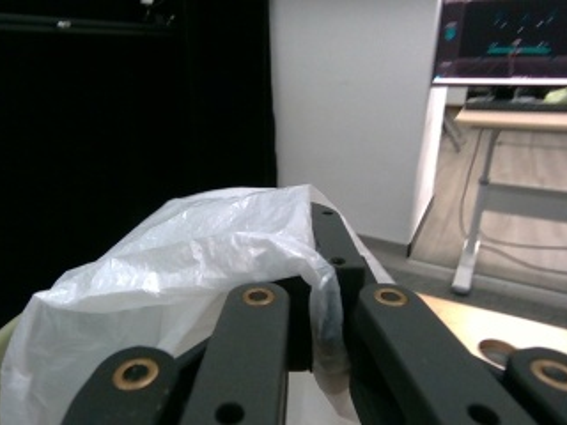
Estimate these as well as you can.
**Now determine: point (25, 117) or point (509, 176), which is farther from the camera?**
Point (509, 176)

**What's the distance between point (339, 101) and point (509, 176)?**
6.5 feet

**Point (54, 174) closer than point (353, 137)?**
Yep

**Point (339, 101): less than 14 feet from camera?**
Yep

